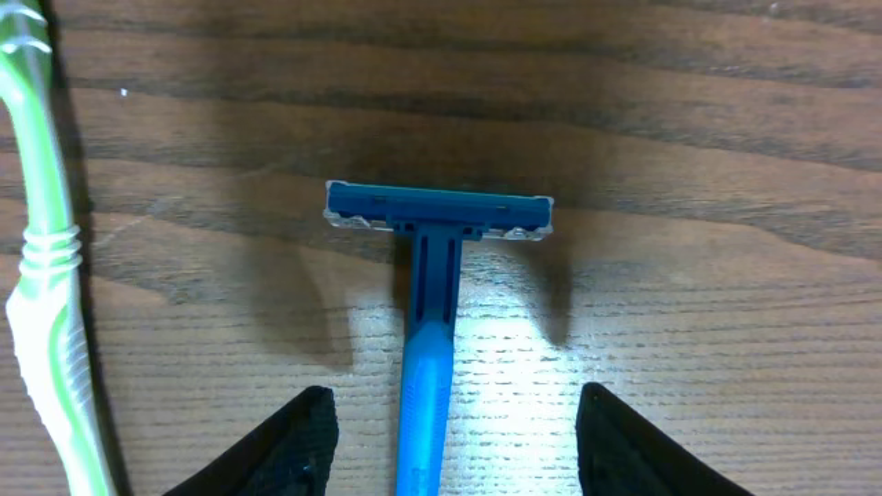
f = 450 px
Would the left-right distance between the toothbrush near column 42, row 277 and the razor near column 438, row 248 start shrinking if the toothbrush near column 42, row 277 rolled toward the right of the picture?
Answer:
yes
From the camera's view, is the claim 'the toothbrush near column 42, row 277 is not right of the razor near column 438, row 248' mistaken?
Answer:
no
